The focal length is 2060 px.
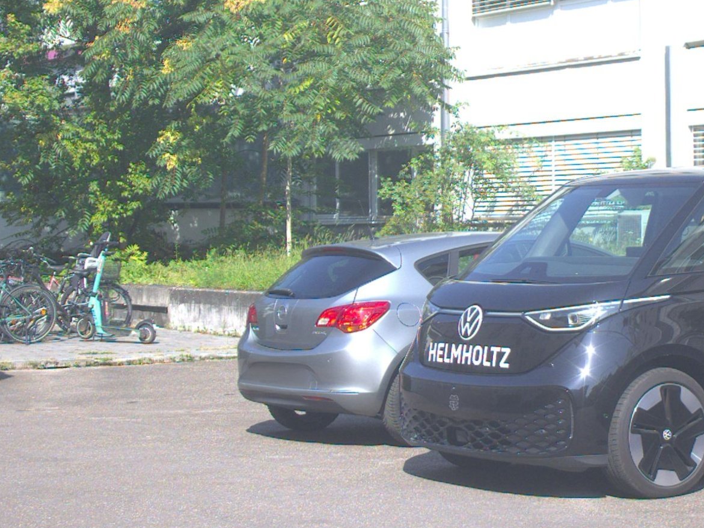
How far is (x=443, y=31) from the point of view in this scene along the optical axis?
93.5ft

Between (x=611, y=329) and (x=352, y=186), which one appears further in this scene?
(x=352, y=186)

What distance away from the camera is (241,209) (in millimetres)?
35521

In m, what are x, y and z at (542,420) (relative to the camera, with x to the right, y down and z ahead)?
(1.08, 0.88, 11.64)

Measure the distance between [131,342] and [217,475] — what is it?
40.8ft

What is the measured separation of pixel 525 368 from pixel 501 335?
31 centimetres

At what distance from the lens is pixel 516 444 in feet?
39.5

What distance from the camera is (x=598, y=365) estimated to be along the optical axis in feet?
37.3

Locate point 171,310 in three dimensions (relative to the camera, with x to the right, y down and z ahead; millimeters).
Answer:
(-2481, 638, 28388)

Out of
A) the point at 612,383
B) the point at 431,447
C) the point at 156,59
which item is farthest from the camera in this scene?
the point at 156,59

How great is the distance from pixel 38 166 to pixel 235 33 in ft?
15.8

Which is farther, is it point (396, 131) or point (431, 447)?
point (396, 131)

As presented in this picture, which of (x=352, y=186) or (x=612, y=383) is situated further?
(x=352, y=186)

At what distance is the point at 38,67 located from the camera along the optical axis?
30623 mm

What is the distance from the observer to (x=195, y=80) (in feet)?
94.4

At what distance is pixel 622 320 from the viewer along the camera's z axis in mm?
11543

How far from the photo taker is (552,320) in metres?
11.5

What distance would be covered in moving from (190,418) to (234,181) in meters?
19.1

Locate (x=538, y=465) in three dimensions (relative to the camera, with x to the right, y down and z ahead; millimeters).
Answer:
(1040, 1117, 11485)

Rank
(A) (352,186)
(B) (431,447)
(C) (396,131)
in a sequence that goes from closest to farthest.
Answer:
(B) (431,447) → (A) (352,186) → (C) (396,131)

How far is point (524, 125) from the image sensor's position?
28890mm

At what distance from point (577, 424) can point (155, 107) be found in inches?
856

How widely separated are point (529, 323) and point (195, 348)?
12444 millimetres
